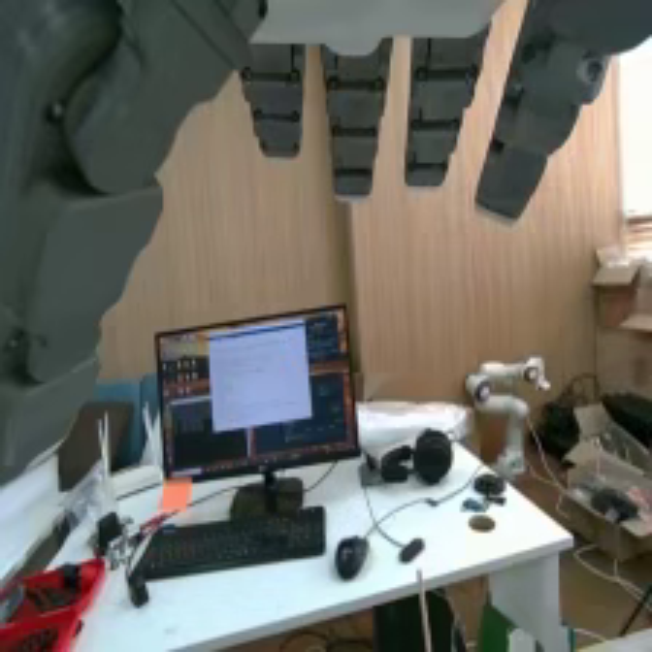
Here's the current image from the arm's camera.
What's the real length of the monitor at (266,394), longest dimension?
approx. 525 millimetres

